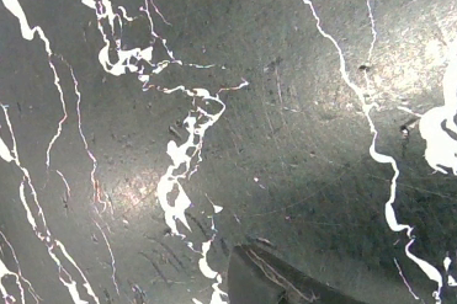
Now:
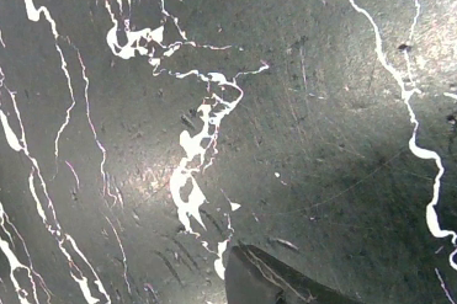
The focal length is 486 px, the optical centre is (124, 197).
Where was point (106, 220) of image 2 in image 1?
[96, 226]
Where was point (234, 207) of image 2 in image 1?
[217, 209]
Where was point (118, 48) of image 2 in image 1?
[110, 66]
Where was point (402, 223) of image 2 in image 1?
[365, 219]
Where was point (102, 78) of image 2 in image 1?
[94, 92]
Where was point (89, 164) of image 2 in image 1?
[80, 173]
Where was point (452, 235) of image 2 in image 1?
[407, 229]
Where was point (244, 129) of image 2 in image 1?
[226, 139]
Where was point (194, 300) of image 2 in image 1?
[179, 298]
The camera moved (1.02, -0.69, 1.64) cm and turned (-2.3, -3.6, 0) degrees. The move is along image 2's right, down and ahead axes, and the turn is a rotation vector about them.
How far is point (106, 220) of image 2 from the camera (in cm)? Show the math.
In image 1: (96, 226)
Lens distortion: small
With the camera's turn undone = (96, 226) rotated by (2.3, 3.6, 0) degrees = (127, 206)
Parallax in x = 127 − 106 = 21 px
Pixels from centre = 127 − 124 = 3 px
Depth = (focal length × move right − pixels from centre × move ahead) / parallax = (486 × 1.02 − 3 × 1.64) / 21 = (495.72 − 4.92) / 21 = 490.8 / 21 = 23.4 cm
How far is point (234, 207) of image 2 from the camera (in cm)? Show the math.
In image 1: (217, 209)
Lens distortion: small
With the camera's turn undone = (217, 209) rotated by (2.3, 3.6, 0) degrees = (249, 190)
Parallax in y = 190 − 207 = -17 px
Pixels from centre = 190 − 197 = -7 px
Depth = (focal length × move down − pixels from centre × move ahead) / parallax = (486 × (-0.69) − (-7) × 1.64) / (-17) = (-335.34 − (-11.48)) / (-17) = -323.86 / (-17) = 19.1 cm
